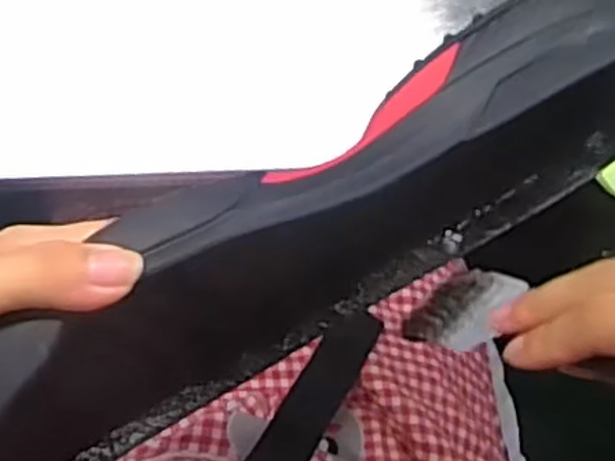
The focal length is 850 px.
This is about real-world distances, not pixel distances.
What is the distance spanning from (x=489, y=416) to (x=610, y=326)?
0.35 m

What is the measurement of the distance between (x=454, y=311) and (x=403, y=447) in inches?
8.56

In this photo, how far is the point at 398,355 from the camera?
569mm

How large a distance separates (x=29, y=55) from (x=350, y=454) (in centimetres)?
34.6

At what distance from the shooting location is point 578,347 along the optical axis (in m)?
0.28

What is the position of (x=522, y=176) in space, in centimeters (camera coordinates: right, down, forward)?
(9.0, -2.2, 35.9)

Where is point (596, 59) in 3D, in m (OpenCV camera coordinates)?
(0.101, -0.059, 0.302)

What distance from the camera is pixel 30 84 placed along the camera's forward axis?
582 mm

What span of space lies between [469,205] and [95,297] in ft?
0.57

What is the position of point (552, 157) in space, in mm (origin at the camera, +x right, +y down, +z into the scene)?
(102, -30, 358)

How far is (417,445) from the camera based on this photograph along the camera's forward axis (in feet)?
1.74

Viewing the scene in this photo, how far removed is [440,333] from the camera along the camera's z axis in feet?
1.15

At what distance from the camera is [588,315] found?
27.5cm

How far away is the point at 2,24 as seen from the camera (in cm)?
57.9

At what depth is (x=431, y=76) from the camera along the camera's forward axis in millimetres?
313

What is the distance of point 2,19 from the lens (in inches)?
22.78
